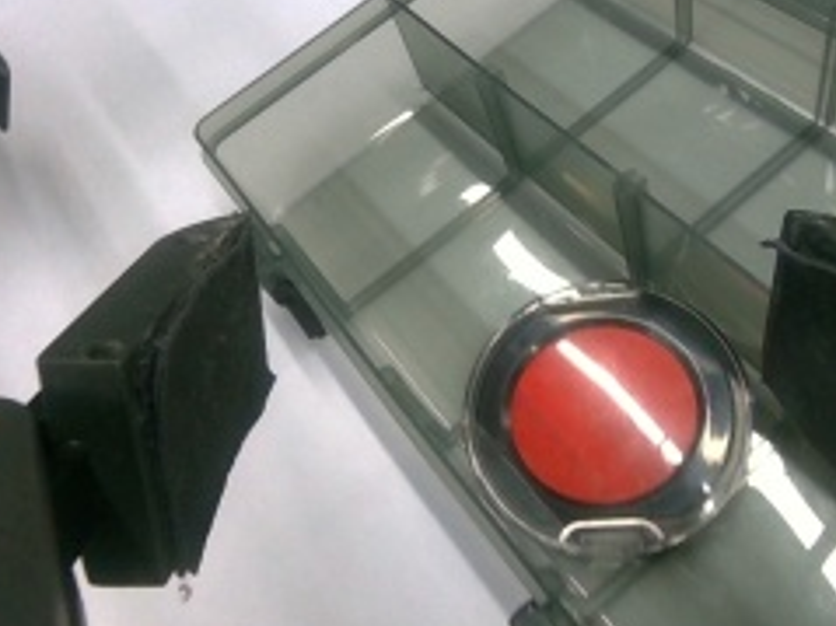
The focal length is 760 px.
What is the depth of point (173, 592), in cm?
18.0
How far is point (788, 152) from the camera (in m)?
0.193
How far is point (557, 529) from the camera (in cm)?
15.4
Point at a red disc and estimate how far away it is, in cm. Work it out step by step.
Pixel: (603, 400)
Edges: (539, 479), (668, 351)
Apparent size = sqrt((668 - 539)^2 + (479 - 351)^2) = 182 px
Physical size ≈ 4.0 cm
Distance from the camera = focal length * physical size / apparent size = 760 * 4.0 / 182 = 16.7 cm
